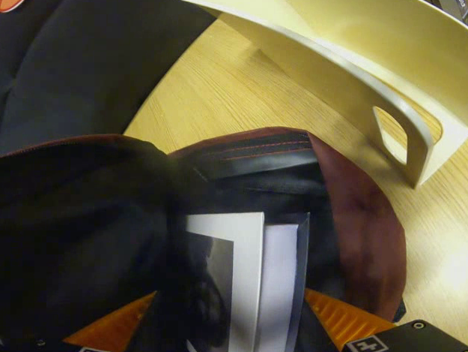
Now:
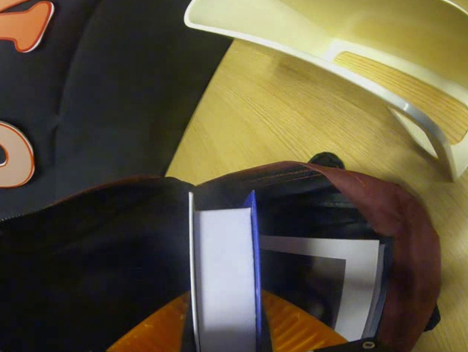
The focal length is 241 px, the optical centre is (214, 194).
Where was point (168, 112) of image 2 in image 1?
[125, 87]
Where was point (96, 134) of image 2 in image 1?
[49, 103]
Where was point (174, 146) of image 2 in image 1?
[125, 124]
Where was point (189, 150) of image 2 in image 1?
[140, 128]
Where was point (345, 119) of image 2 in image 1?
[313, 115]
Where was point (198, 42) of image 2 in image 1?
[173, 23]
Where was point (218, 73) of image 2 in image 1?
[186, 55]
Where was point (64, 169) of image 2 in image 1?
[10, 138]
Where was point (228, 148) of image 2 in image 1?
[183, 130]
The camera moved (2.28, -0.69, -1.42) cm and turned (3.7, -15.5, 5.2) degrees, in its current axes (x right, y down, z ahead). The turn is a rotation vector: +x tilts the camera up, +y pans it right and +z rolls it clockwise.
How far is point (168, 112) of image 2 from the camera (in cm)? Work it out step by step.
Same point in image 1: (125, 87)
Lens distortion: too large to triangulate
Depth: about 54.7 cm
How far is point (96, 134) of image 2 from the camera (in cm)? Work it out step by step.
Same point in image 1: (49, 103)
Lens distortion: too large to triangulate
Depth: about 50.0 cm
